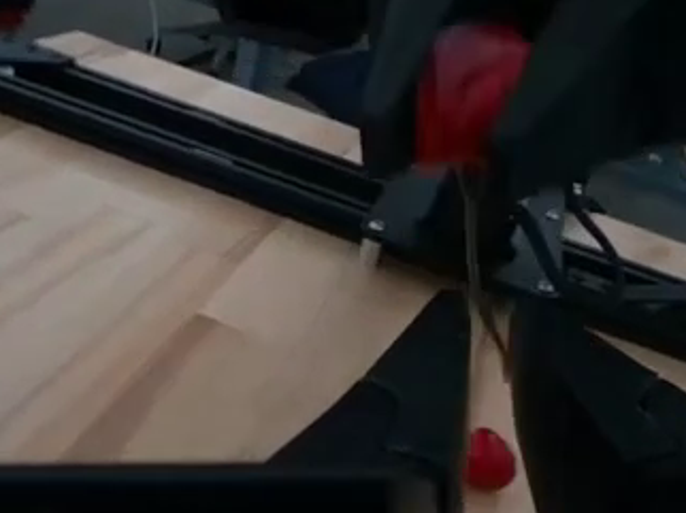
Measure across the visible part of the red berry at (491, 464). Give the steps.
True span ≈ 2.4 cm
Edge pixels: (491, 431), (491, 490)
Span in pixels = 490 − 431 = 59 px
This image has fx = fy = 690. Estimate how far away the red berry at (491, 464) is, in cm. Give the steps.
Distance from the camera = focal length × true span ÷ span in pixels = 690 × 2.4 ÷ 59 = 28.1 cm
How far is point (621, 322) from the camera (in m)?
0.431
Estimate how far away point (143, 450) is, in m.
0.265
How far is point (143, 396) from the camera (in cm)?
28.8
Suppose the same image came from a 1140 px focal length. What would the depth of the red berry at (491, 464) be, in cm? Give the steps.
Distance from the camera = focal length × true span ÷ span in pixels = 1140 × 2.4 ÷ 59 = 46.4 cm
